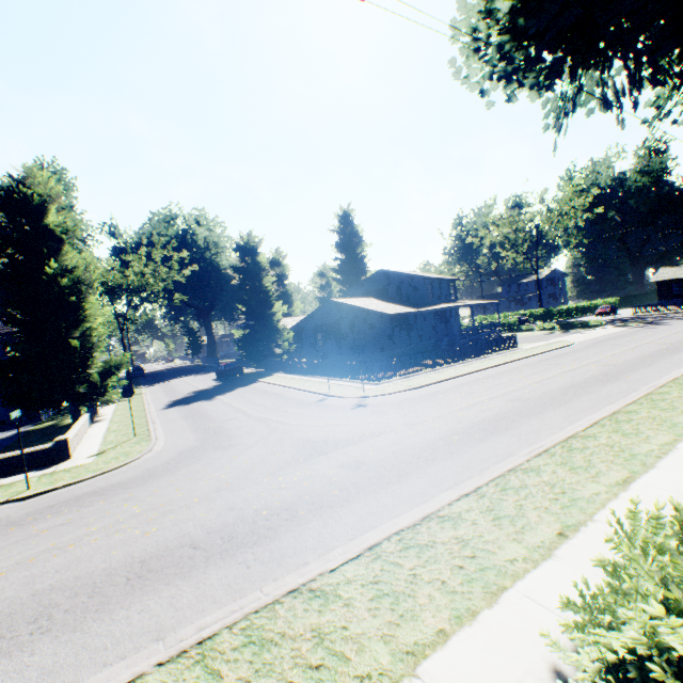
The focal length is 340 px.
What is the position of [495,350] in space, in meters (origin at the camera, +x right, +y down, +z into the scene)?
(12.48, 0.73, 27.64)

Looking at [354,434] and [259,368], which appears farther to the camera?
[259,368]

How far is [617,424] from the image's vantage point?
9.52 meters

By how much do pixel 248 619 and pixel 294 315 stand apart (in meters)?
66.0

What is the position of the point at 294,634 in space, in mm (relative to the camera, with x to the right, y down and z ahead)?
(-590, 3642, 4246)

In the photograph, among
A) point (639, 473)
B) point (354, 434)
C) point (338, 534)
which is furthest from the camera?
point (354, 434)

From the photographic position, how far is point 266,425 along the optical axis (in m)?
14.9

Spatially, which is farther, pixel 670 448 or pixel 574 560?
pixel 670 448

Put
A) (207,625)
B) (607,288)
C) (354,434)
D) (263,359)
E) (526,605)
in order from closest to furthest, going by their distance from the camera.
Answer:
(526,605) < (207,625) < (354,434) < (263,359) < (607,288)

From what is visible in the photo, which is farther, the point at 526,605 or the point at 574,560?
the point at 574,560

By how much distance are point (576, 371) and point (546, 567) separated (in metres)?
15.4

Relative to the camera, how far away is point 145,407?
23922mm

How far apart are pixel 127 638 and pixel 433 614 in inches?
163

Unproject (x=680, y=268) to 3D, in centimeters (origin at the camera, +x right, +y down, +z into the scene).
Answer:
(5686, -1227, 5731)

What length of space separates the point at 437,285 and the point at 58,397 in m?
37.1

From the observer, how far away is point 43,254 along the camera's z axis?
20.0 m

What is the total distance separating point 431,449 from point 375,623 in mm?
5922

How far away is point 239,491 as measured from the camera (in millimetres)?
8703

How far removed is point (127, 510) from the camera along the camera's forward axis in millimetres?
8445

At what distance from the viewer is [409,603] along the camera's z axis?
447 centimetres

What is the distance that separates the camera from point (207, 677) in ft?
12.6

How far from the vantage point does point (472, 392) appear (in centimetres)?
1590

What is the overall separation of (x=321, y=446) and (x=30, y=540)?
24.0 feet
